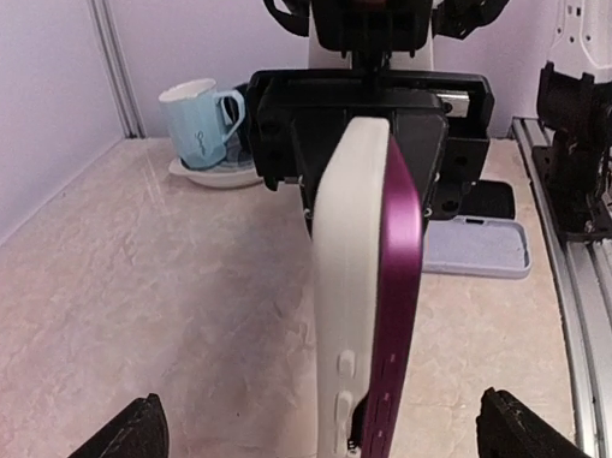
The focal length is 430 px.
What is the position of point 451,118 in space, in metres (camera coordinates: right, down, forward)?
(0.060, -0.045, 0.163)

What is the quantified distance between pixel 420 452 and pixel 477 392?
2.46 inches

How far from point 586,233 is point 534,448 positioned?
0.39m

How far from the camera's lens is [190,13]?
66.3 centimetres

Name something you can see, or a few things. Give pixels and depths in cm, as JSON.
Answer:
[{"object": "cream phone case", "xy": [344, 283], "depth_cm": 7.7}, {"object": "purple phone", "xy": [400, 319], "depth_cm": 7.9}]

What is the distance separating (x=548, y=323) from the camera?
0.997 feet

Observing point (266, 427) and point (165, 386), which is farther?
point (165, 386)

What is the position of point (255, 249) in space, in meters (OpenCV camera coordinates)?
(-0.053, 0.021, 0.442)

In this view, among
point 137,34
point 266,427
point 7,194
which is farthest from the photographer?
point 137,34

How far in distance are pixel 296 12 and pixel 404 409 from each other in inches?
10.20

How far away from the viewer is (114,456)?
71mm

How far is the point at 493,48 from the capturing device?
22.40 inches

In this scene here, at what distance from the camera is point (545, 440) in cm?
6.5

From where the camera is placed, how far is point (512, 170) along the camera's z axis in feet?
1.63

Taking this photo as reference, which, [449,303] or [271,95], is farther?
[449,303]

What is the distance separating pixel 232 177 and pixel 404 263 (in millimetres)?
478

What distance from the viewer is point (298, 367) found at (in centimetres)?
31.6

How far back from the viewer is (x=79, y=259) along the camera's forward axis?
0.47 meters
